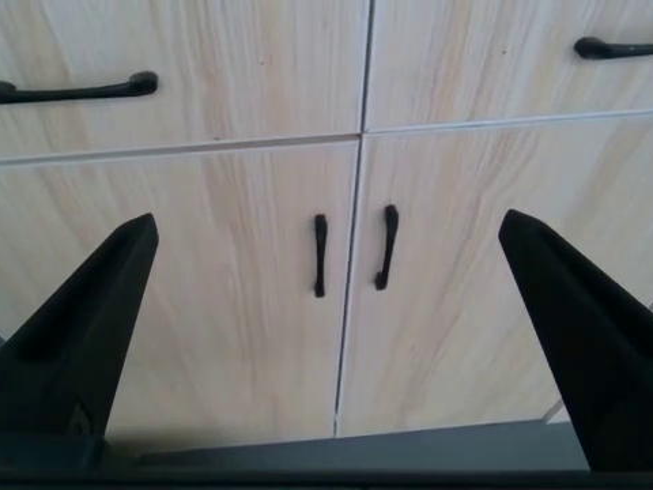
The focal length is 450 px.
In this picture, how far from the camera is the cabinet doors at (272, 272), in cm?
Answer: 51 centimetres
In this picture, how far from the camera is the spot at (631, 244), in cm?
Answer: 56 centimetres
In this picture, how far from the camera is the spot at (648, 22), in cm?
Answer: 35 centimetres
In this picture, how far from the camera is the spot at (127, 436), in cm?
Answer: 87 centimetres
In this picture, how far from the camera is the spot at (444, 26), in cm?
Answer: 33 centimetres
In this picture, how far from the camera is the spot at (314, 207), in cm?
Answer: 44 centimetres
